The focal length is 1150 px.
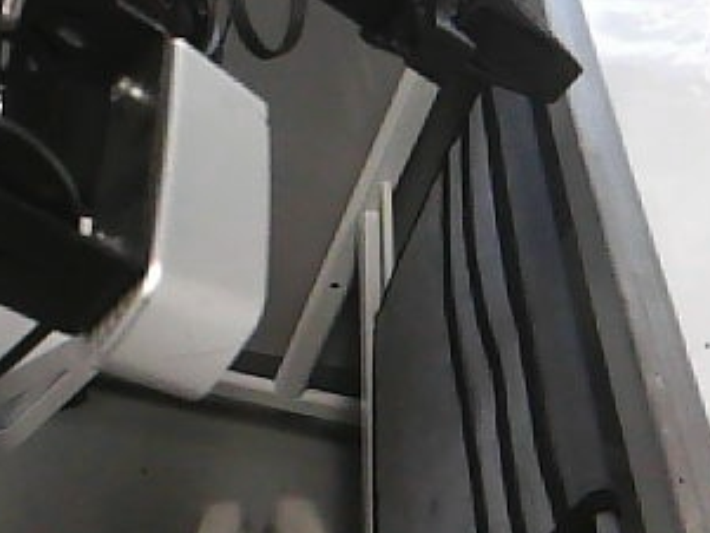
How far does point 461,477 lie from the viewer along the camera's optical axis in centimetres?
74.2

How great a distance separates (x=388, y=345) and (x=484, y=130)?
23.3 cm

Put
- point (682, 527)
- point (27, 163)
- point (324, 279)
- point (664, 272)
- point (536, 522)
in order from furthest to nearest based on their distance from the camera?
point (324, 279), point (536, 522), point (664, 272), point (682, 527), point (27, 163)

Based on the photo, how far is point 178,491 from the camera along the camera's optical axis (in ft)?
4.705

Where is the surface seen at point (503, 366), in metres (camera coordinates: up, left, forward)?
(-0.060, -0.089, 0.705)

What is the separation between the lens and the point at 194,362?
0.611 feet

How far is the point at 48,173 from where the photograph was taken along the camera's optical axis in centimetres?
17.2

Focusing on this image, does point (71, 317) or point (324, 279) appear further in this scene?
point (324, 279)

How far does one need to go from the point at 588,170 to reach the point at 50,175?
0.403 metres

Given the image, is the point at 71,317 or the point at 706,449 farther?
the point at 706,449

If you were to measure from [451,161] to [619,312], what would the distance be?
469 mm

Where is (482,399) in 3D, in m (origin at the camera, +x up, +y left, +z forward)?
(-0.083, -0.079, 0.729)

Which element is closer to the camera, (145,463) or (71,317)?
(71,317)

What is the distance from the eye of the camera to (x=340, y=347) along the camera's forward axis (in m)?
1.498

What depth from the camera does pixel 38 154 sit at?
0.170m

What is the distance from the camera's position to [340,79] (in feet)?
3.912

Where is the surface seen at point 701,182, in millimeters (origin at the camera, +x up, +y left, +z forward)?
(36, -147, 510)

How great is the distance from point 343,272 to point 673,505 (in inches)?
38.93

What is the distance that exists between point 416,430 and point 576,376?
27.8 cm

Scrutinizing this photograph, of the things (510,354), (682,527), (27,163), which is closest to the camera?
(27,163)

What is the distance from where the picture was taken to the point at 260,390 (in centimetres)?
154.3

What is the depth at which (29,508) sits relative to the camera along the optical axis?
53.26 inches

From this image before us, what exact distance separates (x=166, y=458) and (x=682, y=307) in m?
1.089
